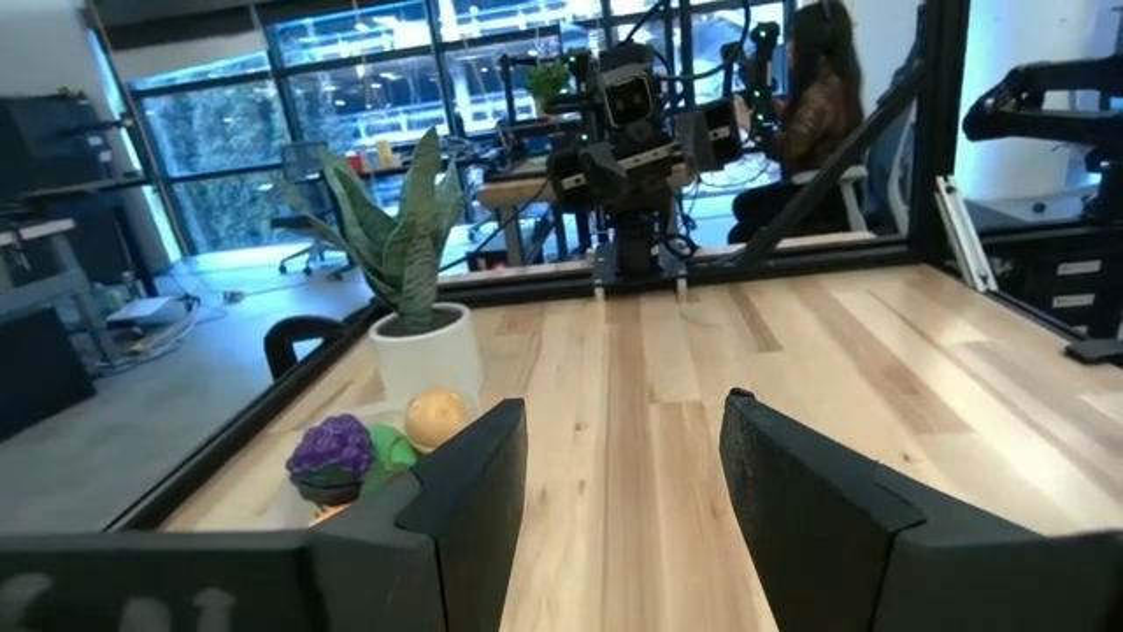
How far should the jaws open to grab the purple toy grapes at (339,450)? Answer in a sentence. The purple toy grapes at (339,450) has a width of 1.7in.
